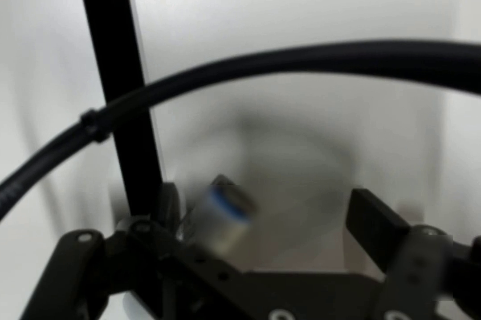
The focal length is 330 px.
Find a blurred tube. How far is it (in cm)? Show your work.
Pixel: (222, 218)
Edge pixels: (196, 202), (242, 237)
Span in the image = √((242 − 196)² + (237 − 202)²) = 58 px
True span ≈ 3.1 cm
Depth = focal length × true span / span in the image = 330 × 3.1 / 58 = 17.6 cm
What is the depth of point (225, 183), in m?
0.161
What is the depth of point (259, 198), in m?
0.165
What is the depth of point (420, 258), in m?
0.093
